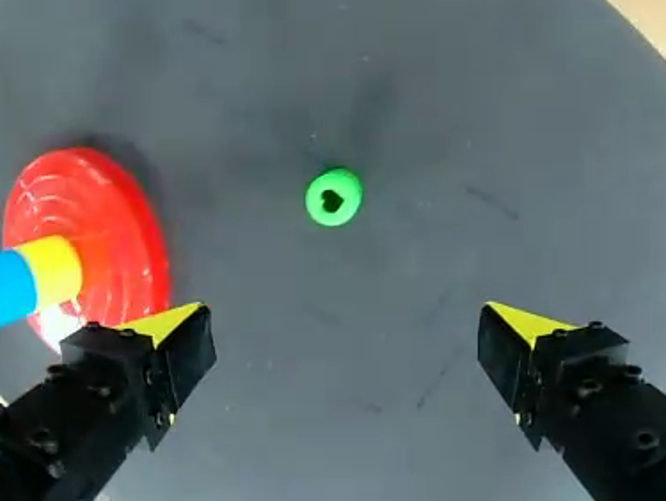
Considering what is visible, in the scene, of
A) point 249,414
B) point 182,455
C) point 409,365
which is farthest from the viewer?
point 182,455

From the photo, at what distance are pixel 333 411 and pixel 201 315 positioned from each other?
17.6 centimetres

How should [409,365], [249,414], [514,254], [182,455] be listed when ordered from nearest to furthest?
[514,254] < [409,365] < [249,414] < [182,455]

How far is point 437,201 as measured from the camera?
8.53 inches

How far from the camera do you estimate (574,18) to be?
179 millimetres

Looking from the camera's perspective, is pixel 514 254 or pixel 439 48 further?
pixel 514 254

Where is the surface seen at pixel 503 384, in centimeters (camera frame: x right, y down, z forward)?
(4.8, 4.1, 9.7)

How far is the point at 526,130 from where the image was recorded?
20.2 centimetres

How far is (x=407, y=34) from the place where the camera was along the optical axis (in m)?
0.196

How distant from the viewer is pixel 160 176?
22.9cm

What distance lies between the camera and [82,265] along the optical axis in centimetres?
22.4

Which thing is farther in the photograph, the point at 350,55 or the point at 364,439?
the point at 364,439

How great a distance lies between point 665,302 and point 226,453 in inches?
15.01

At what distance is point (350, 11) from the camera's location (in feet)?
0.641

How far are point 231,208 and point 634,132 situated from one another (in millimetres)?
283

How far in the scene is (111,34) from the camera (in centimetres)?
21.0

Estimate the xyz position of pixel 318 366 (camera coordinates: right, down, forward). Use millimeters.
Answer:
(-10, 80, 247)

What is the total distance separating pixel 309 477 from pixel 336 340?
13.9cm

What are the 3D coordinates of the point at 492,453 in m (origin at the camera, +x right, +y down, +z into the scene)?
(0.124, 0.174, 0.257)

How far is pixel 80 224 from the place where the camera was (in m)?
0.217

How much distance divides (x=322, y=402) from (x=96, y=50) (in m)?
0.308

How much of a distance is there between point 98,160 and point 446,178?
0.235 metres

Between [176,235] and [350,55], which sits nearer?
[350,55]
